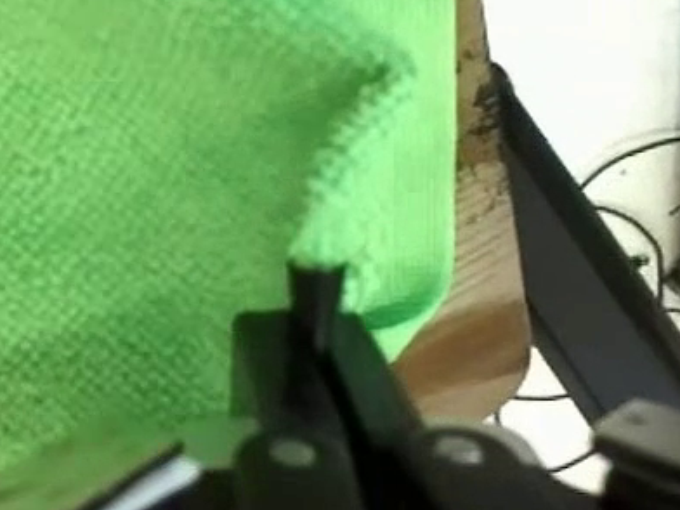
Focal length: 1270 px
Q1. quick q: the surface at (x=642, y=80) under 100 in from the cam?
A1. yes

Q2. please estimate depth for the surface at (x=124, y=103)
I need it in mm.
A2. 197 mm

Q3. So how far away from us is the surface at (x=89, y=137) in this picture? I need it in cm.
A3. 19.8 cm

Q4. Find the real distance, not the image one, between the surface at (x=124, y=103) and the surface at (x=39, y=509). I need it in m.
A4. 0.097 m

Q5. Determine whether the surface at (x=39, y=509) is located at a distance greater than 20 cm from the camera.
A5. no

